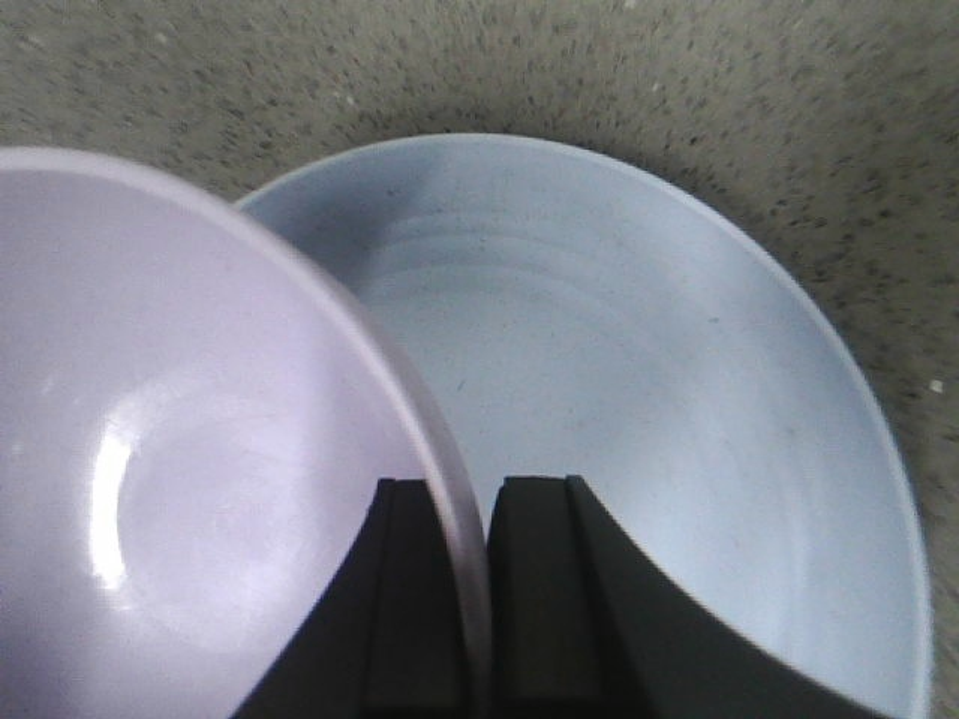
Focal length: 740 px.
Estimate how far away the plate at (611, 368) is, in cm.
18.3
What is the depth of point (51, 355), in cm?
14.7
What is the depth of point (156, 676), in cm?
15.0
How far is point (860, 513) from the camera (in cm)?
17.7
